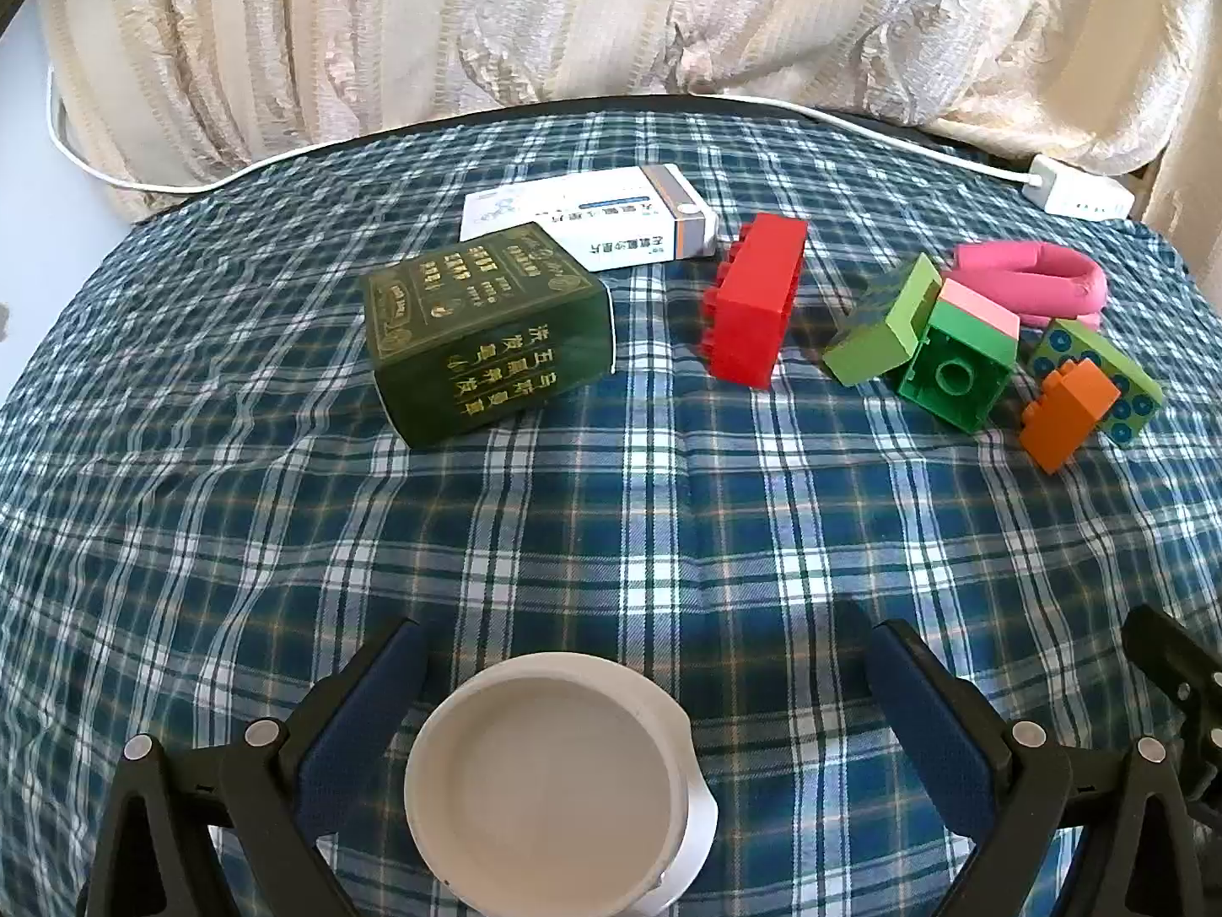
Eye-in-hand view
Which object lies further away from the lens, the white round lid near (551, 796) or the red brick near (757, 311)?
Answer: the red brick
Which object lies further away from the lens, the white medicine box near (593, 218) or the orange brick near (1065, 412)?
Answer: the white medicine box
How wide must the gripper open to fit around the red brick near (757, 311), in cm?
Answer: 2.4cm
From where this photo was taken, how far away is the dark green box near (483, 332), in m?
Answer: 0.122m
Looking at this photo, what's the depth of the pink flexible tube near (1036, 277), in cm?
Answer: 14.1cm
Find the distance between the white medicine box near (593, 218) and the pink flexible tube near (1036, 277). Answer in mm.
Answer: 172mm
